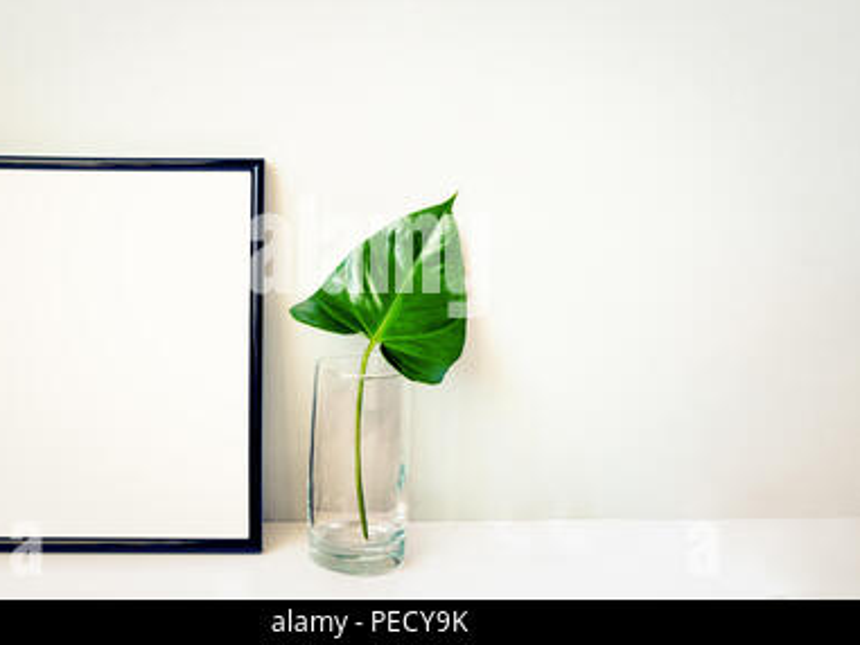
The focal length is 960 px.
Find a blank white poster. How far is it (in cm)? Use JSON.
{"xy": [104, 355], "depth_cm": 67.0}
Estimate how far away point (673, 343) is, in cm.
71.2
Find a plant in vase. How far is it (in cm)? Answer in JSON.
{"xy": [373, 389], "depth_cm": 66.1}
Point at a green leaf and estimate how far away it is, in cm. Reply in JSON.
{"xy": [400, 294], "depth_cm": 65.3}
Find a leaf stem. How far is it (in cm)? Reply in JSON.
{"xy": [357, 438], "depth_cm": 64.0}
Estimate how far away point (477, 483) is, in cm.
71.3
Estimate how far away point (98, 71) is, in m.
0.685
